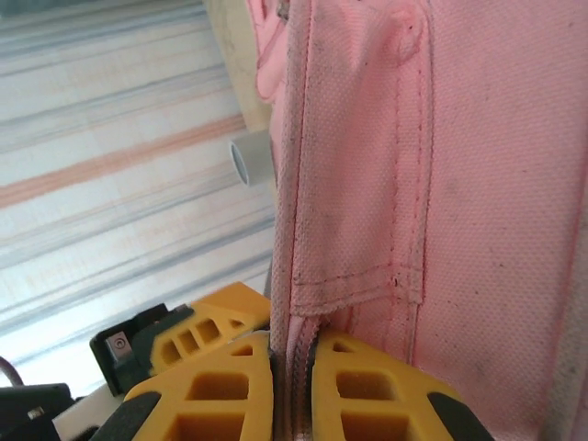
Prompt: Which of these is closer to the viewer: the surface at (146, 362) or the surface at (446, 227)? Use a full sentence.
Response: Of the surface at (146, 362) and the surface at (446, 227), the one in front from the camera's view is the surface at (446, 227).

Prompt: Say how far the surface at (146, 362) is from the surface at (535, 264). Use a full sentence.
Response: The distance separating the surface at (146, 362) and the surface at (535, 264) is roughly 188 millimeters.

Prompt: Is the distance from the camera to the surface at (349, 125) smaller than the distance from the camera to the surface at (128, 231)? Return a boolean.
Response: True

